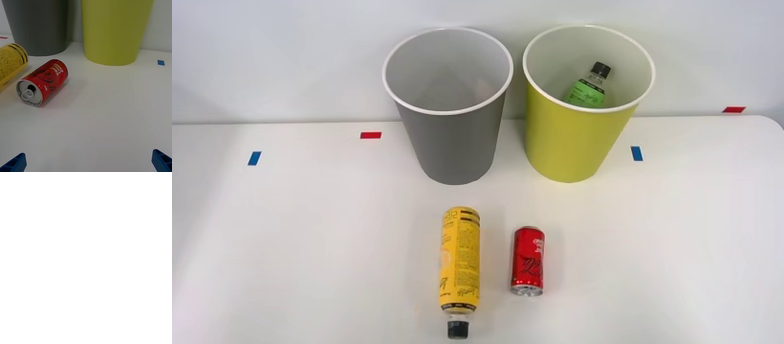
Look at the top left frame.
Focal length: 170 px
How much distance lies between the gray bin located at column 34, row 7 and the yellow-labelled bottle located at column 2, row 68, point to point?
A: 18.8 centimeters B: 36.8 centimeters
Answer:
A
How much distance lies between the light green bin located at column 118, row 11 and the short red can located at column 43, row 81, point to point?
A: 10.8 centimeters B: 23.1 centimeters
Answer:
B
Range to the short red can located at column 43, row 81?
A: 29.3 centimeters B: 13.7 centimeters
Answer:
A
